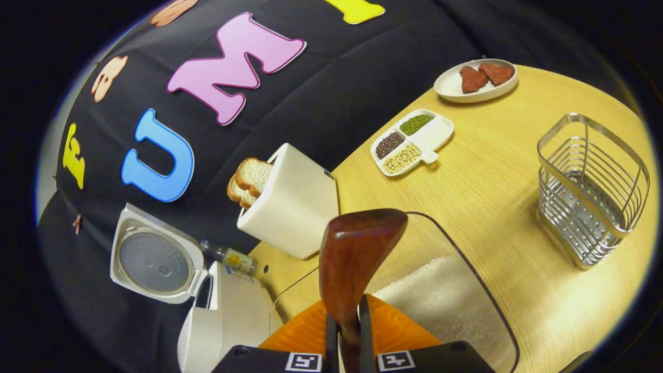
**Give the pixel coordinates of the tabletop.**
(502, 180)

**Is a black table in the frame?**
No.

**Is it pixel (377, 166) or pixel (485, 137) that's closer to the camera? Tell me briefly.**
It looks like pixel (485, 137) is nearer.

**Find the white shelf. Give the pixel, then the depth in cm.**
I don't see any white shelf in this image.

